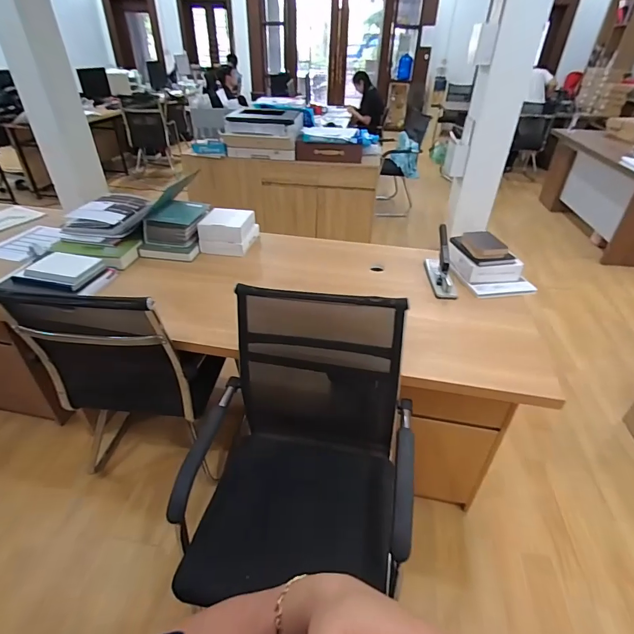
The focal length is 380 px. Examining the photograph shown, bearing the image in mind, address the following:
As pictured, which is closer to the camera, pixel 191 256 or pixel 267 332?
pixel 267 332

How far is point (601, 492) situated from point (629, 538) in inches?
6.61

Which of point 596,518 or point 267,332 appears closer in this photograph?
point 267,332

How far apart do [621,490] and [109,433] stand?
205.7cm

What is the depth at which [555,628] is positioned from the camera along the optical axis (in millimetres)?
1140

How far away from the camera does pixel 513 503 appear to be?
1453 mm

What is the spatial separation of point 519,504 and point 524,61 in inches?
89.09

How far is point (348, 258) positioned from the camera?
1.573 metres

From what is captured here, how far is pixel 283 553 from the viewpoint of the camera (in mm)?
1085

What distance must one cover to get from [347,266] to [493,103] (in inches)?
63.47

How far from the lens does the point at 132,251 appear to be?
143.4cm

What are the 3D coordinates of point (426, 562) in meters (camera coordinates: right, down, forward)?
(0.370, 0.828, 1.291)

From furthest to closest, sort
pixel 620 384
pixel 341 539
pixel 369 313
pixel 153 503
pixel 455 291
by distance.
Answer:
1. pixel 620 384
2. pixel 153 503
3. pixel 455 291
4. pixel 341 539
5. pixel 369 313

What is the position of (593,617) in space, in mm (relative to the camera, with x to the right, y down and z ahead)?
(836, 908, 1158)

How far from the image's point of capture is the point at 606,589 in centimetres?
121.6

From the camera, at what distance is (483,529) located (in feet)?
4.506

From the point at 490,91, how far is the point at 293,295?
209.6cm

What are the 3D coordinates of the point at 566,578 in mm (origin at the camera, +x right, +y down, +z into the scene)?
(815, 853, 1250)

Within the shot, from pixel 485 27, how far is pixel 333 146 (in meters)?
1.069

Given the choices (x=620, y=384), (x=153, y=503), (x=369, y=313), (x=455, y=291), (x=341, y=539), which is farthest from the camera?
(x=620, y=384)

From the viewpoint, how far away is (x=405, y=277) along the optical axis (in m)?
1.418

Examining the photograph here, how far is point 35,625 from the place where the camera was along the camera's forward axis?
3.574 ft

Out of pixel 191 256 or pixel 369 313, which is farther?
pixel 191 256
